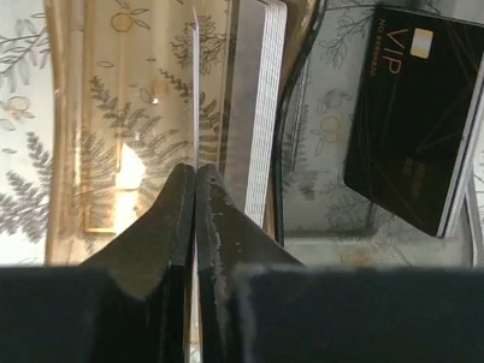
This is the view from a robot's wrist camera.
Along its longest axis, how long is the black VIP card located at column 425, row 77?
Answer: Around 85 millimeters
